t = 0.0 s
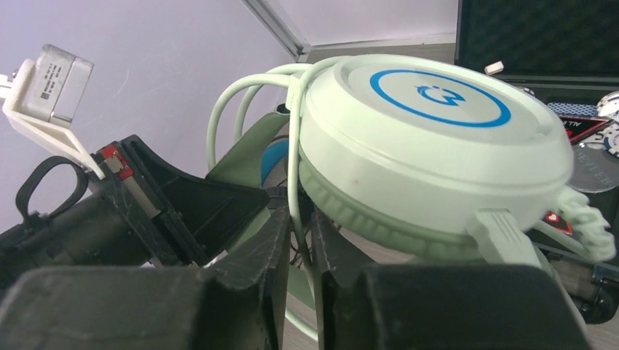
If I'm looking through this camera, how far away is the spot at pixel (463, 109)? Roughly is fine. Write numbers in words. Twelve centimetres
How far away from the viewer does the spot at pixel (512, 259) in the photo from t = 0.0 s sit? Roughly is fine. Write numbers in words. Eight centimetres
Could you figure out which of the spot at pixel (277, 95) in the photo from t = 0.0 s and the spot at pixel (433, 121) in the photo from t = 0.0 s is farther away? The spot at pixel (277, 95) in the photo from t = 0.0 s
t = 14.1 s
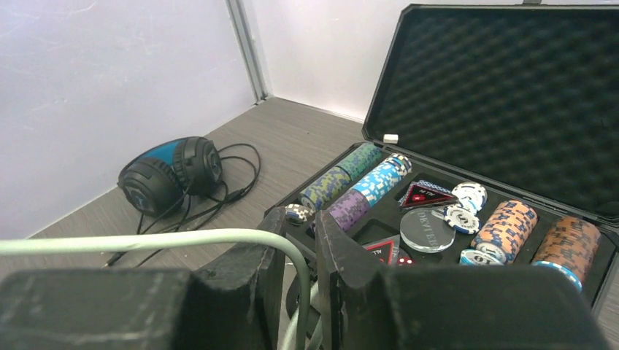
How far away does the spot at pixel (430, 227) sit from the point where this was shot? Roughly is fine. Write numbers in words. Thirty-five centimetres
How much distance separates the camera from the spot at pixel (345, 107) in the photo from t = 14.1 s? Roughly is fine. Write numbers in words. Seventy centimetres
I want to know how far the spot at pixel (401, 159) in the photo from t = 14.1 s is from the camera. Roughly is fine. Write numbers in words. Forty-three centimetres
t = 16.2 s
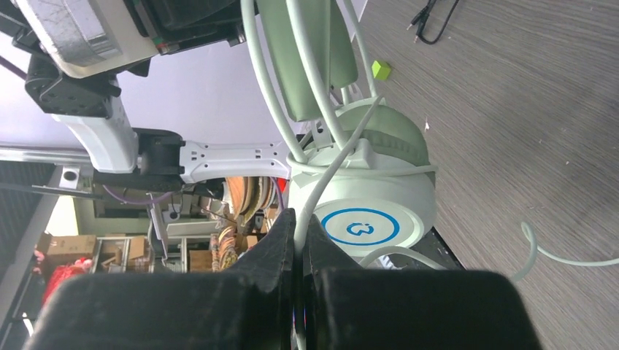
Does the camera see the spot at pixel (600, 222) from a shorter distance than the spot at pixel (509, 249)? Yes
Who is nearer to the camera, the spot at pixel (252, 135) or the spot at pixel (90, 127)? The spot at pixel (90, 127)
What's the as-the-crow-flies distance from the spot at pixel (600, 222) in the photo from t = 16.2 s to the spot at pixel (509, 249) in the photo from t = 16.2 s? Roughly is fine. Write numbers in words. Nine centimetres
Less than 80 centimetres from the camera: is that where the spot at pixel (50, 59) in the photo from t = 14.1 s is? Yes
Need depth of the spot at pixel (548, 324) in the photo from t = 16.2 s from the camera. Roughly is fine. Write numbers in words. Thirty-two centimetres
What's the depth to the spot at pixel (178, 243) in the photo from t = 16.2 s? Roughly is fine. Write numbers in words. Three hundred ninety-eight centimetres
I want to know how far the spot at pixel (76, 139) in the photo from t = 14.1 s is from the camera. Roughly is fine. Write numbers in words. Sixty-three centimetres
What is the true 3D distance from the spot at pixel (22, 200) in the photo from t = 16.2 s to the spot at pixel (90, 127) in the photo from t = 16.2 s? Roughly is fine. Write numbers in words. Three hundred ninety-four centimetres
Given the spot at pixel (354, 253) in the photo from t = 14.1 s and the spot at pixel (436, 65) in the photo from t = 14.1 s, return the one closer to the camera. The spot at pixel (354, 253) in the photo from t = 14.1 s
